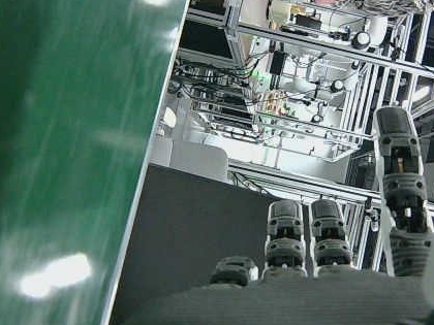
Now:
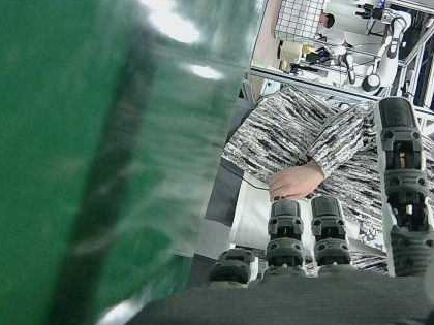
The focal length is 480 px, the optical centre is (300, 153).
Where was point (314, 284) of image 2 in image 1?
on the gripper
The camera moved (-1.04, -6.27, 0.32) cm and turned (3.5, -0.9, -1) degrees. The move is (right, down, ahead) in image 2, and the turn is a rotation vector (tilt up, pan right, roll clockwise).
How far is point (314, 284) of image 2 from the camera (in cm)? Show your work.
In image 1: it moves with the camera, so can't triangulate
Depth by eye ~ 9.7 cm
